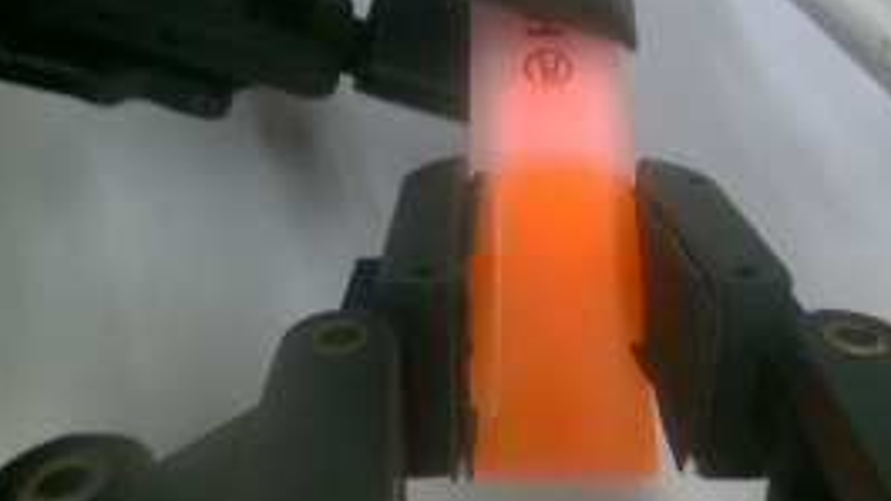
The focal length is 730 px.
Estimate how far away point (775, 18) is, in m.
0.175
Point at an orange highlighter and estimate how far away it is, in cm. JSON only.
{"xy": [563, 405], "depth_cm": 7.6}
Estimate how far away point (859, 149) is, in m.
0.161
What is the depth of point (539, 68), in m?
0.090
